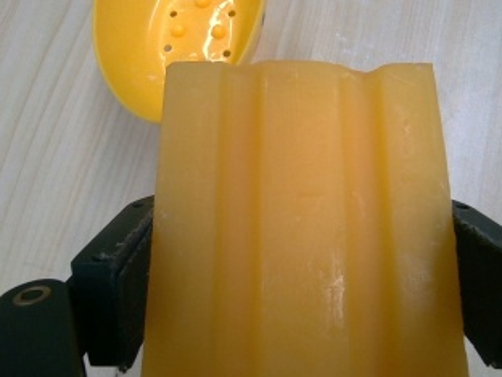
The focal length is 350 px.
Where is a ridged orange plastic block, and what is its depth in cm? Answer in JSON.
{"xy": [303, 292], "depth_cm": 7.4}
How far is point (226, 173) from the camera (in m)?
0.079
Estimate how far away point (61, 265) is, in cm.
18.9
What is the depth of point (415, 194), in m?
0.078
